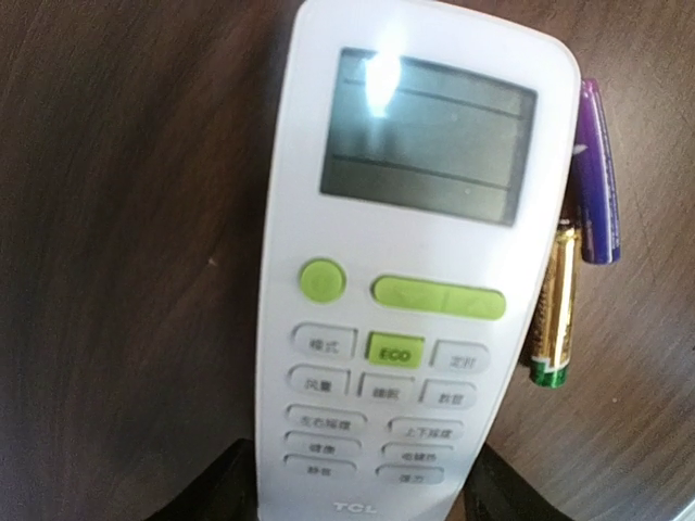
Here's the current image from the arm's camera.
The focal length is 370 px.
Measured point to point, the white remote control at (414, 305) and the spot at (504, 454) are 0.074 metres apart.
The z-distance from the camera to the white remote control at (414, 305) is 0.067 metres.
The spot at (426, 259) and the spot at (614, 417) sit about 0.101 metres from each other.
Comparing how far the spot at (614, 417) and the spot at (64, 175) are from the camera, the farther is the spot at (614, 417).
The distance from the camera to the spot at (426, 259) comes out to 0.064 metres.
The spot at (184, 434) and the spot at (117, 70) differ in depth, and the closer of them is the spot at (117, 70).
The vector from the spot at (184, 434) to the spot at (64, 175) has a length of 0.085 metres.
